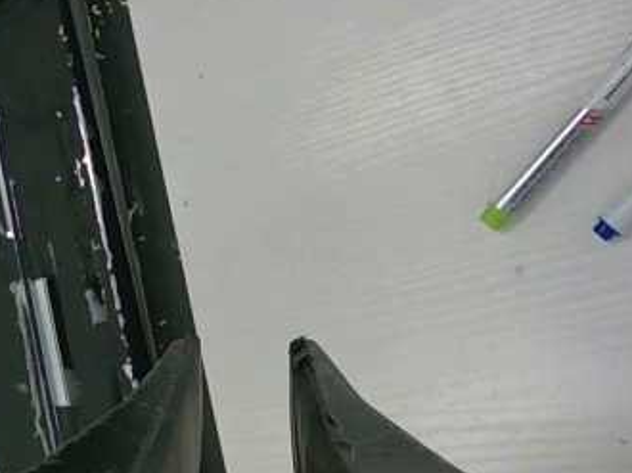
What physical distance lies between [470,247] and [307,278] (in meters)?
0.071

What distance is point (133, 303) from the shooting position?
1.217 feet

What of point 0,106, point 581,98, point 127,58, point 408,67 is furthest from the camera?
point 0,106

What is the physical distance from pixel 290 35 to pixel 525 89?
103 mm

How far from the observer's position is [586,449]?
0.274 m

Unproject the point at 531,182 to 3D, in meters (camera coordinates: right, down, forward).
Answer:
(0.077, -0.019, 0.277)

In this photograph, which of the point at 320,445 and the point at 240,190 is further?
the point at 240,190

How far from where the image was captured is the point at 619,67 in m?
0.263

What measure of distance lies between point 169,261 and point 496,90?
0.170 meters

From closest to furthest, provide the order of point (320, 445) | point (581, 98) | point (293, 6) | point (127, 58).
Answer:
point (320, 445)
point (581, 98)
point (293, 6)
point (127, 58)

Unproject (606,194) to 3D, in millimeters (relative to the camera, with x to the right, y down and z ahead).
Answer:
(101, -14, 271)

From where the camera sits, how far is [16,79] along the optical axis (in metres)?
0.393

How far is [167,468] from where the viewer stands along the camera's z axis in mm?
85

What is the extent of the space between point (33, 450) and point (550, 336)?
27.5 centimetres

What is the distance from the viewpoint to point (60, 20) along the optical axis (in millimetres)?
380

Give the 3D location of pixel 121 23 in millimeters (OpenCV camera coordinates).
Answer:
(-98, -106, 371)

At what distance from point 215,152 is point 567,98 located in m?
0.152

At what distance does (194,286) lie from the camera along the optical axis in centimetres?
34.9

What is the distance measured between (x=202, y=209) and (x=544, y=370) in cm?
16.4

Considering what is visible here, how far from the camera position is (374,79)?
308mm

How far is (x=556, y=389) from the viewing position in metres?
0.278

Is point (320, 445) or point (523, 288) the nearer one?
point (320, 445)
